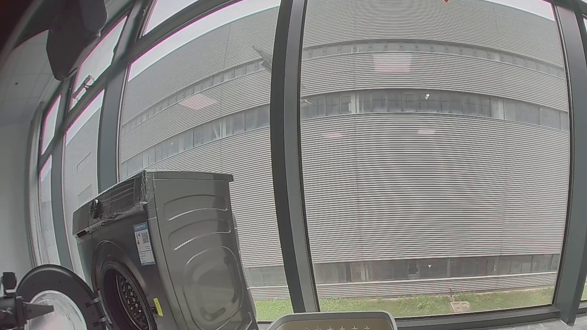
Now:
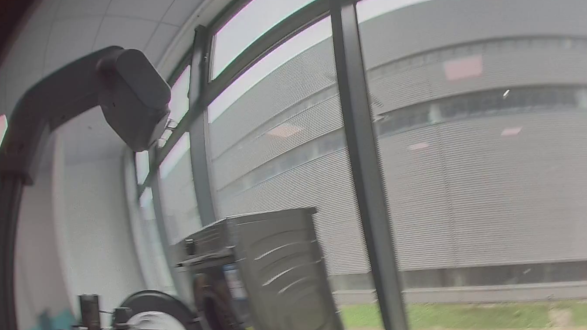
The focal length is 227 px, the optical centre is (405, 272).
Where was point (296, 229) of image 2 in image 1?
[209, 195]
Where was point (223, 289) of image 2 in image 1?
[130, 256]
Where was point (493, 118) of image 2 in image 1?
[412, 113]
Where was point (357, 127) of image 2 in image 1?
[286, 104]
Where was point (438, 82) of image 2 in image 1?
[367, 72]
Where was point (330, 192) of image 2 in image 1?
[243, 164]
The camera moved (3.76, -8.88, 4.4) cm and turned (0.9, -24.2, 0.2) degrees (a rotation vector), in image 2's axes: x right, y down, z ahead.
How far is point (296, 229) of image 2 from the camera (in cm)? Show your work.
Same point in image 1: (209, 195)
Lens distortion: too large to triangulate
Depth ~ 76.3 cm
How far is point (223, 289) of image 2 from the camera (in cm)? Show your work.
Same point in image 1: (130, 256)
Lens distortion: too large to triangulate
Depth ~ 60.5 cm
